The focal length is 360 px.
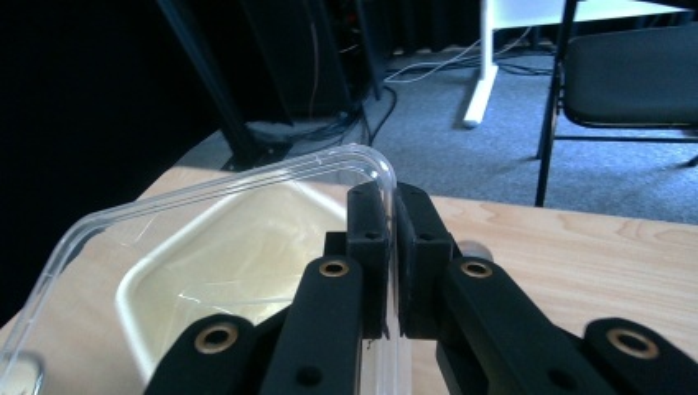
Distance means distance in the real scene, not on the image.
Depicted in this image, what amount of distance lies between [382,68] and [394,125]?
1.317ft

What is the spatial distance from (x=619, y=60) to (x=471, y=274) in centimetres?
101.7

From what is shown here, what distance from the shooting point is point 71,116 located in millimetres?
1098

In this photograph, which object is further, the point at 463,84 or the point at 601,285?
the point at 463,84

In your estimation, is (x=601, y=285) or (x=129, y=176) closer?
(x=601, y=285)

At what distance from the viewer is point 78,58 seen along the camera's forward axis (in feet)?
3.578

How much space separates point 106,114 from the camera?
1.193 metres

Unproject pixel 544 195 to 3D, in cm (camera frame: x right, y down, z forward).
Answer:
(53.1, -0.6, 96.8)

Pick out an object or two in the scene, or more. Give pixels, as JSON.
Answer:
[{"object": "clear plastic lid", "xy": [223, 198]}]

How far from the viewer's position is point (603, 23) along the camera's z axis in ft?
5.240

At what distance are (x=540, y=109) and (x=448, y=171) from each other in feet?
1.654

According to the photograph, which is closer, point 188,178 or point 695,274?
point 695,274

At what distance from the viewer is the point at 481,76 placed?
65.84 inches

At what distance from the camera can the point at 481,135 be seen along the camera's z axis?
144.3 centimetres

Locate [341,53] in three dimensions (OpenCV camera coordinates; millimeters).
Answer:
(-31, -659, 1638)

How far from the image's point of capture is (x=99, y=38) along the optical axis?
1.135m

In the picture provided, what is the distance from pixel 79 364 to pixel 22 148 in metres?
0.908

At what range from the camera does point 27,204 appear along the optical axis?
1017 millimetres
